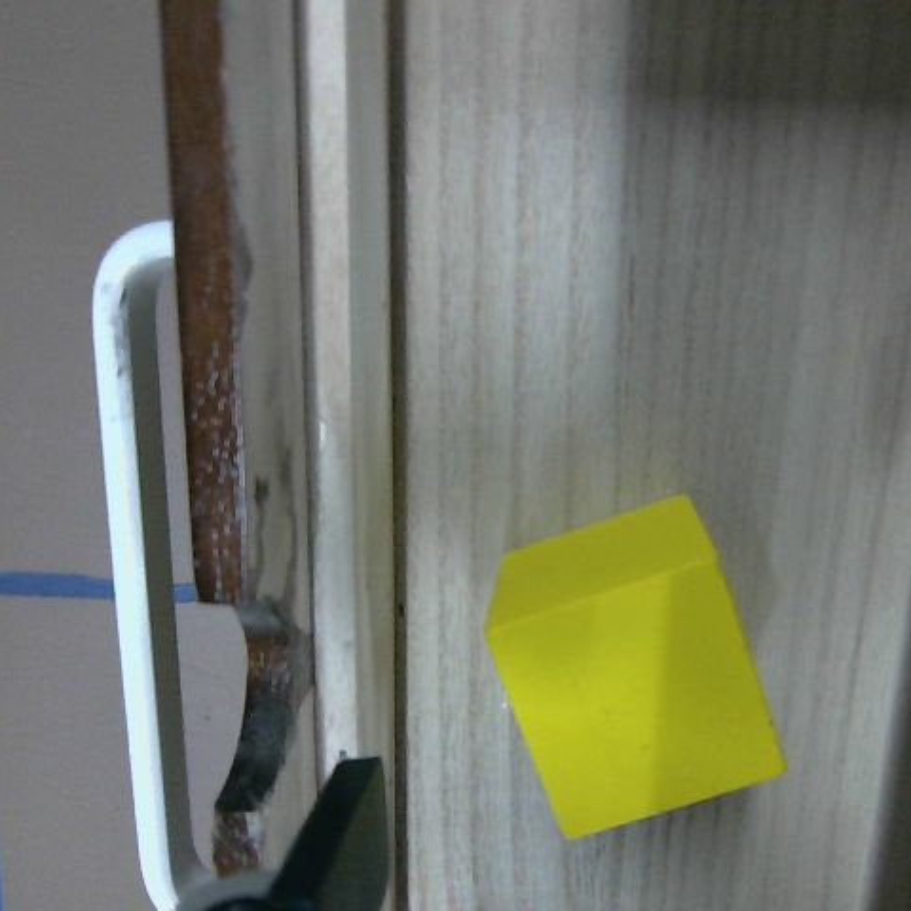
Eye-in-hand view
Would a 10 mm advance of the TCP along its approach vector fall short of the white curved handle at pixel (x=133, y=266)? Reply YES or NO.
YES
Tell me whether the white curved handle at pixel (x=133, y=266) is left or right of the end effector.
left
